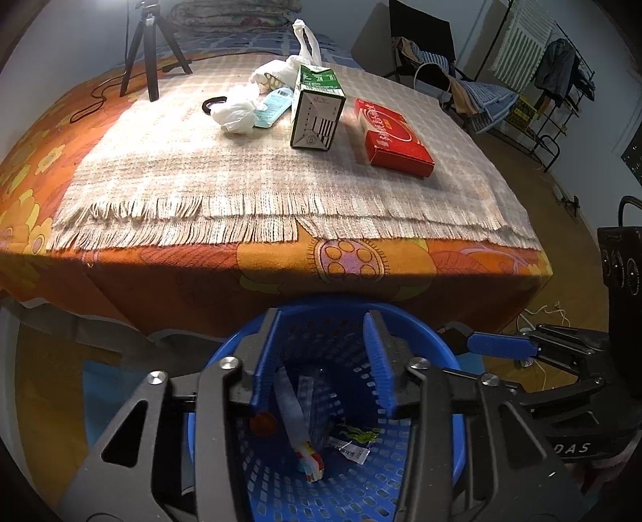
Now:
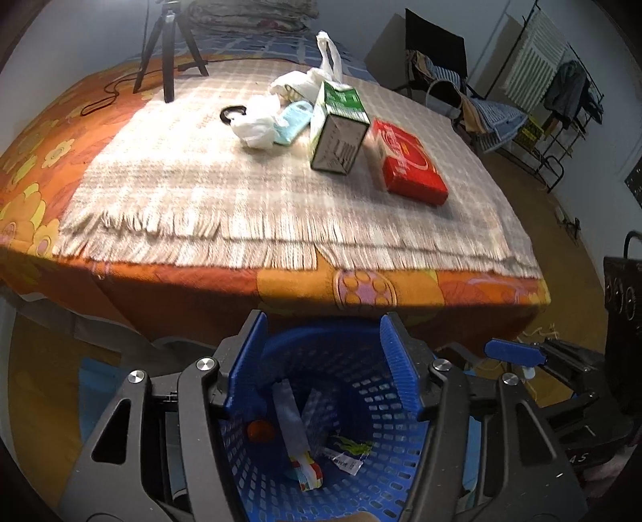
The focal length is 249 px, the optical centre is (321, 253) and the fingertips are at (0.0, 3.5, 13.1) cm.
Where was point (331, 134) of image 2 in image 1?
[307, 112]
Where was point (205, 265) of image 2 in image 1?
[187, 243]
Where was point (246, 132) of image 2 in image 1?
[225, 118]
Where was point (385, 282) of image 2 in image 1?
[370, 251]
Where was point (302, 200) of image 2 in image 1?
[282, 177]
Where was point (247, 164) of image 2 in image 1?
[228, 148]
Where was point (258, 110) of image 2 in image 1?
[237, 97]
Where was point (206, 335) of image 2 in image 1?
[199, 324]
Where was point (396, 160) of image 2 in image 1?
[377, 134]
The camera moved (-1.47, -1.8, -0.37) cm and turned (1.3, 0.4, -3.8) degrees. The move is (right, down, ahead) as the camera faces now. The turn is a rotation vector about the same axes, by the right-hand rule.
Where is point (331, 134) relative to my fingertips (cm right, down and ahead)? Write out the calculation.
Same point in image 1: (307, 112)
Lens distortion: too large to triangulate
Estimated depth ≈ 20.7 cm
Right of the camera ≈ 0.9 cm
Down from the camera ≈ -10.8 cm
From the fingertips = (right, down, depth) - fingertips = (0.9, -10.8, 20.7) - (0.0, 3.5, 13.1) = (0.9, -14.3, 7.6) cm
Between the fingers? no
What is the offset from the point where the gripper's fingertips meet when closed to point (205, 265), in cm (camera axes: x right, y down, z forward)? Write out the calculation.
Same point in image 1: (187, 243)
Lens distortion: too large to triangulate
Estimated depth ≈ 16.2 cm
Right of the camera ≈ -8.2 cm
Down from the camera ≈ 0.8 cm
From the fingertips = (right, down, depth) - fingertips = (-8.2, 0.8, 16.2) - (0.0, 3.5, 13.1) = (-8.2, -2.7, 3.1) cm
Between the fingers? no
